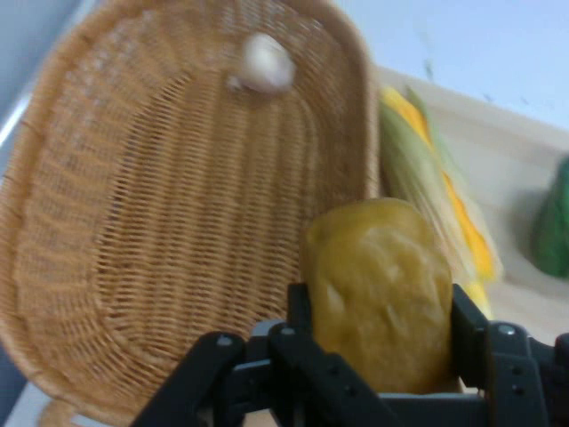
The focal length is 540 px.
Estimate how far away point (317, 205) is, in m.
0.421
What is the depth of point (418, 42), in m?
0.488
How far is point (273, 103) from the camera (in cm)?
46.7
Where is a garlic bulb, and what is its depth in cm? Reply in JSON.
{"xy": [268, 68], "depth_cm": 44.4}
